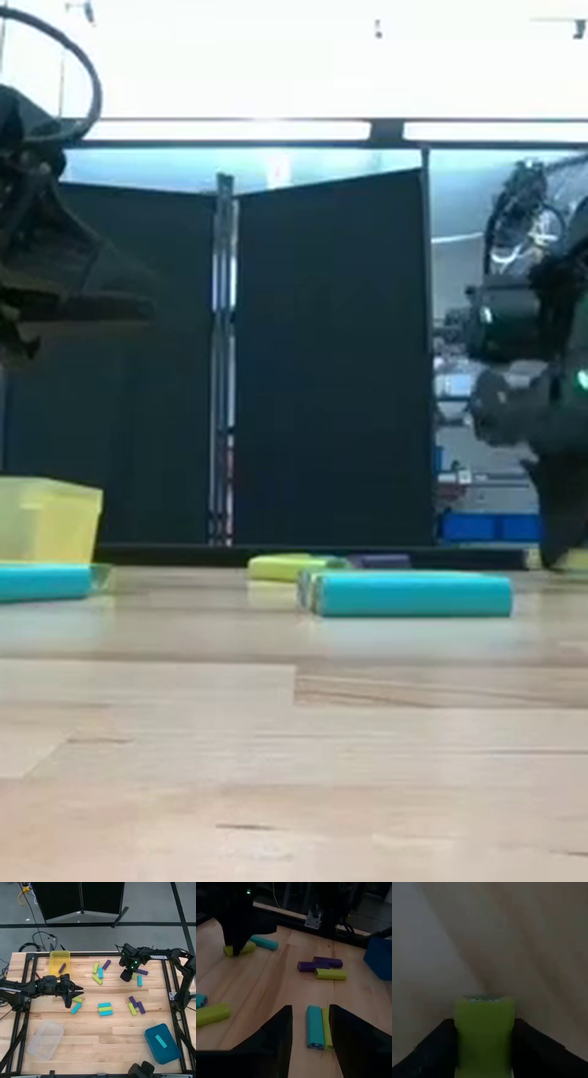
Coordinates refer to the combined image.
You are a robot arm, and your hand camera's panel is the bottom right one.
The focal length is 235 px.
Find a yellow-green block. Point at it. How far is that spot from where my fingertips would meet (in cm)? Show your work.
Where the fingertips would meet: at (482, 1030), depth ≈ 10.9 cm
Yellow-green block: at (483, 1053), depth ≈ 9.3 cm
Ahead = object depth - fingertip depth = 9.3 - 10.9 = -1.6 cm
Right of the fingertips ≈ -0.1 cm
Down from the fingertips ≈ 0.7 cm
Straight-line distance = sqrt(ahead^2 + right^2 + down^2) = sqrt((-1.6)^2 + (-0.1)^2 + 0.7^2) = 1.7 cm
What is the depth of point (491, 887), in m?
0.11
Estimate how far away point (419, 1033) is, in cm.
12.4
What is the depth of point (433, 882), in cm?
11.5
